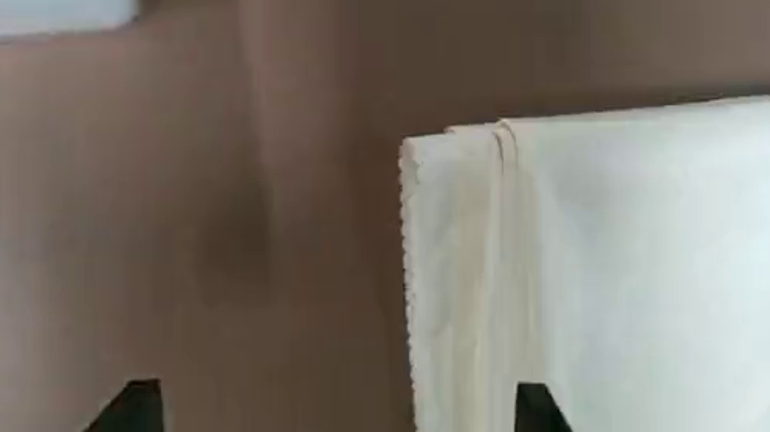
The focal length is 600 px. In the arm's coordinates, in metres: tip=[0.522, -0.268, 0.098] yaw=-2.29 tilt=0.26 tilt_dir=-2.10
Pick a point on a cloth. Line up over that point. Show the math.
Cloth: pixel (659, 265)
Spot straight below the gripper: (300, 300)
Offset right in the picture ≈ 0.160 m
Offset up in the picture ≈ 0.010 m
Picture right, in the arm's axes = (cos(yaw), sin(yaw)) = (cos(-2.29), sin(-2.29)) = (-0.659, -0.752)
Picture up, in the arm's axes = (-sin(yaw), cos(yaw)) = (0.752, -0.659)
Move = offset right × picture right + offset up × picture up = 0.160 × (-0.659, -0.752) + 0.010 × (0.752, -0.659) = (-0.098, -0.127) m
New position = tip + move = (0.522, -0.268) + (-0.098, -0.127) = (0.424, -0.395) m
Distance to move = √((-0.098)² + (-0.127)²) = 0.160 m
Already lined up (within 0.02 m)? 0.160 ≥ 0.02, so no
